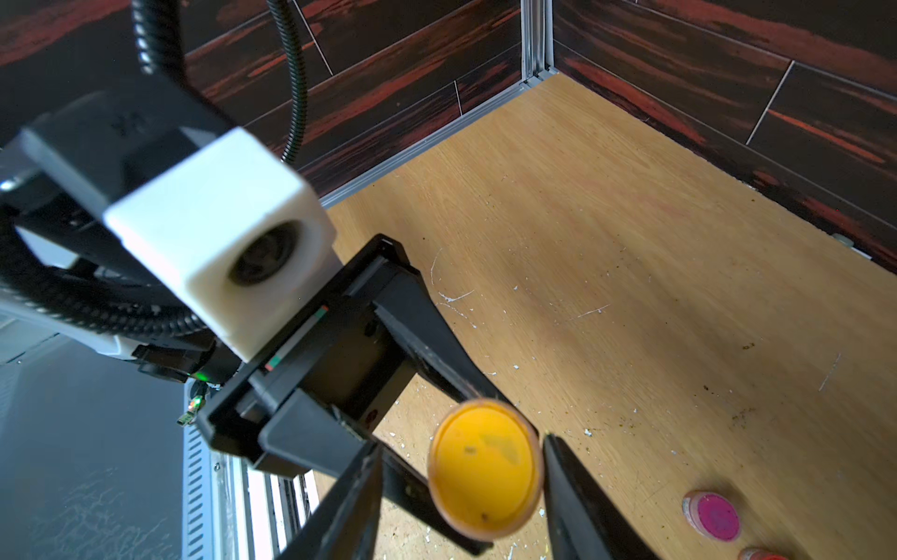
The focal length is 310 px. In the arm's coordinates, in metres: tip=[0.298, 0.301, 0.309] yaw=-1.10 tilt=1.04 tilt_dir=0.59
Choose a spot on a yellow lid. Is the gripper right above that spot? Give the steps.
Yellow lid: pixel (486, 465)
Spot straight below the gripper: (456, 455)
Error right in the picture ≈ 0.010 m
Error up in the picture ≈ -0.003 m
Picture right, in the arm's axes = (cos(yaw), sin(yaw)) = (cos(-1.10), sin(-1.10)) = (0.454, -0.891)
Picture up, in the arm's axes = (-sin(yaw), cos(yaw)) = (0.891, 0.454)
Move = error right × picture right + error up × picture up = 0.010 × (0.454, -0.891) + (-0.003) × (0.891, 0.454) = (0.002, -0.010) m
Target = tip + move = (0.298, 0.301) + (0.002, -0.010) = (0.300, 0.291) m
Distance to move = √(0.002² + (-0.010)²) = 0.010 m
Lined up (within 0.02 m)? 0.010 < 0.02, so yes
